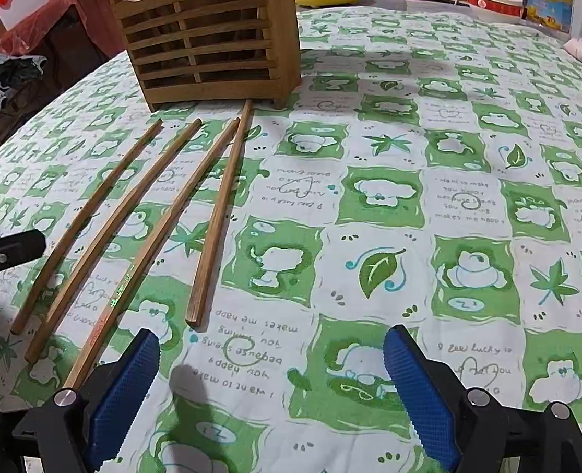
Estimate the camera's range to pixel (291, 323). About 0.127m.
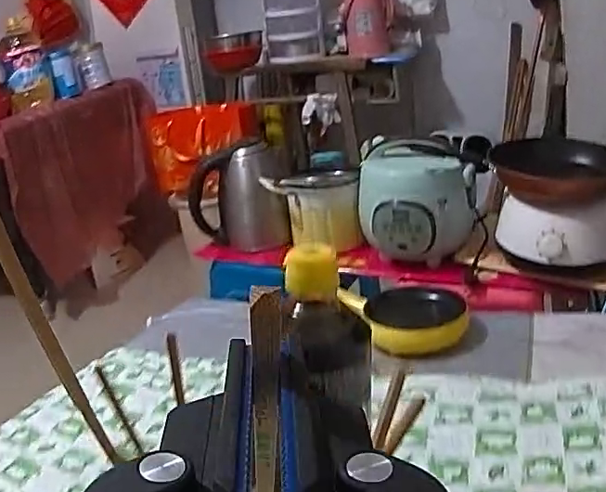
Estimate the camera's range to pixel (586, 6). About 1.878m.
